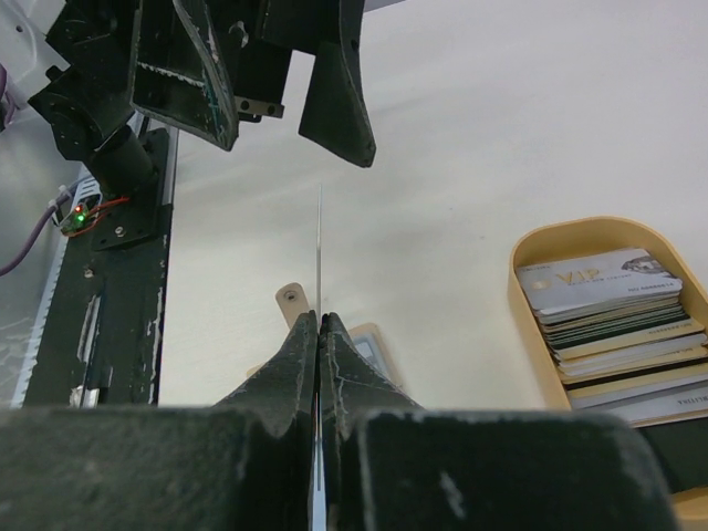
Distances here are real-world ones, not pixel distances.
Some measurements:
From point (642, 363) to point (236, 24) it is 0.31 meters.
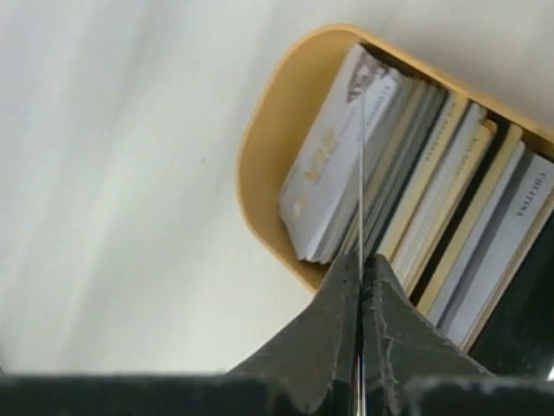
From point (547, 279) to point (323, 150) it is 0.11 meters.
